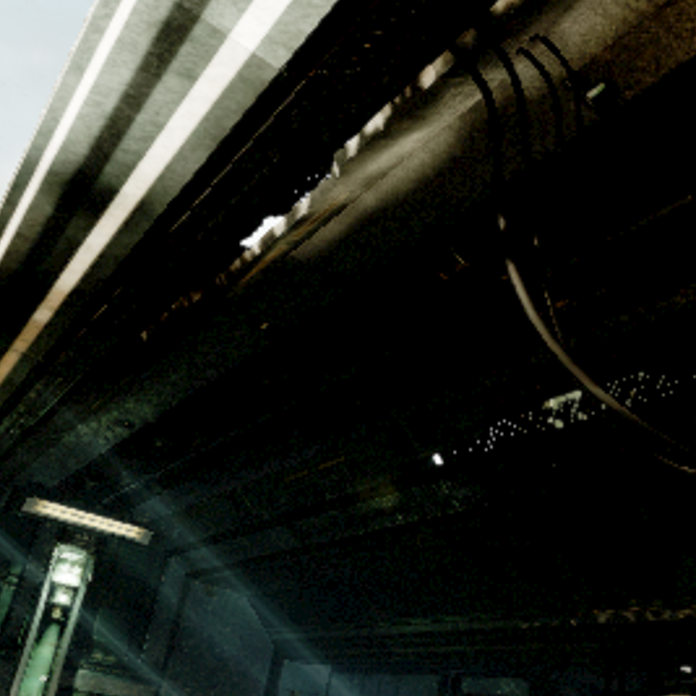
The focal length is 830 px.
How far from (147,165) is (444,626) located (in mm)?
7191

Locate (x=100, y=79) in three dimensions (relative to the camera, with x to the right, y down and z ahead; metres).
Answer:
(-0.83, -0.90, 3.49)

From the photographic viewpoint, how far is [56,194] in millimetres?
4258

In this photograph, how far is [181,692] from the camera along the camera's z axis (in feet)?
41.5

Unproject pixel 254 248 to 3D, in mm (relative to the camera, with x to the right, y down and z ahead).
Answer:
(-488, -509, 5262)

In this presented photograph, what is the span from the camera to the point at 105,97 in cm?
358

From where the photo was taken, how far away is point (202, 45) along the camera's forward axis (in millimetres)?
3198

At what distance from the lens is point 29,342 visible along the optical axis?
5.91 m

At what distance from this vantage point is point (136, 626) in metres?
12.7

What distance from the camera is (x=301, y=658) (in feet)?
42.5

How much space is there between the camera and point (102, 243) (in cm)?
455

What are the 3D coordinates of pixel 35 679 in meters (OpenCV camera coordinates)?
(-4.08, 4.46, 11.42)

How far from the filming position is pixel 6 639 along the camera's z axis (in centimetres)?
1186
